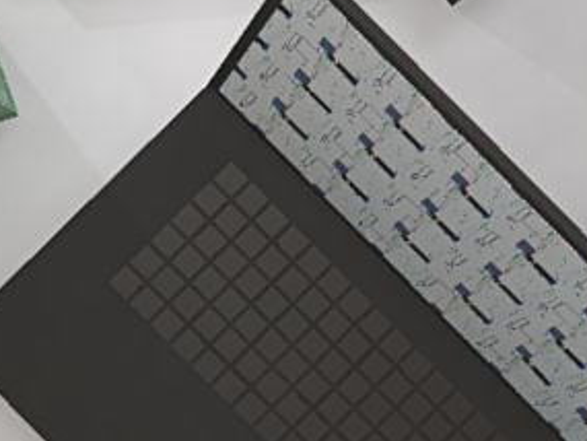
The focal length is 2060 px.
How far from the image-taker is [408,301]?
52.72 inches

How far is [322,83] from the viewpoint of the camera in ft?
4.002

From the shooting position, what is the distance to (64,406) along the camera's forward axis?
4.371 feet

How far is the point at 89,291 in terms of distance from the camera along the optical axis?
1.335 m

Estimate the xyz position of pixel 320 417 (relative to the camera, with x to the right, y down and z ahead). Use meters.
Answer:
(0.017, 0.127, 1.336)

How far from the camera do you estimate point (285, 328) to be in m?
1.336

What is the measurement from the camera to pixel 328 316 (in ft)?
4.385

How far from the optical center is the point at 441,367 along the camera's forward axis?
1.338 metres

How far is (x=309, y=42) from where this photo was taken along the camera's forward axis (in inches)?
47.00

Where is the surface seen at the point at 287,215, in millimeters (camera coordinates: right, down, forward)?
(-4, -3, 1339)

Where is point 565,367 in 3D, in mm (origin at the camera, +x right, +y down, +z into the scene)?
(166, 90, 1256)

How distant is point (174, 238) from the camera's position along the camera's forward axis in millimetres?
1336
